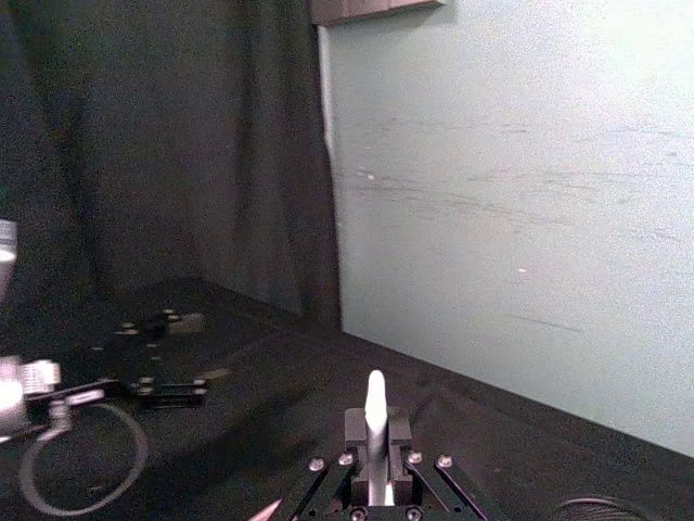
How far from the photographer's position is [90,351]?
37.3cm

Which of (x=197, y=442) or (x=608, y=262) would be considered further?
(x=608, y=262)

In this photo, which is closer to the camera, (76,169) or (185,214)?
(76,169)

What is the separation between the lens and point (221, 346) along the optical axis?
0.615m

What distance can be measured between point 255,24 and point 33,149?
1.431 feet

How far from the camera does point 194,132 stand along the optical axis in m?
0.802

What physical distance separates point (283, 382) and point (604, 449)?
351mm

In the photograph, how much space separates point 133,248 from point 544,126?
2.456 feet

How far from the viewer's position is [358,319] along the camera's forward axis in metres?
1.032

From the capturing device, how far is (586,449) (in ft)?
1.350

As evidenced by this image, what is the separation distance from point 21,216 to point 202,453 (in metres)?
0.499

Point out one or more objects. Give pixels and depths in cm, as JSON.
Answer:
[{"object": "dark curtain", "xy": [164, 142], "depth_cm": 78.0}]

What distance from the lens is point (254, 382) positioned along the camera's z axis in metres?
0.532

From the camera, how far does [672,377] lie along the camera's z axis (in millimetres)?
657

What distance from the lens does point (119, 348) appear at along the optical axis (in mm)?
380

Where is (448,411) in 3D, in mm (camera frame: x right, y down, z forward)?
(112, 165, 467)

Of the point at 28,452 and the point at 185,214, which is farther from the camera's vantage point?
the point at 185,214

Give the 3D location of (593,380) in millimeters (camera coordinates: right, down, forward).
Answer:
(427, 206, 731)
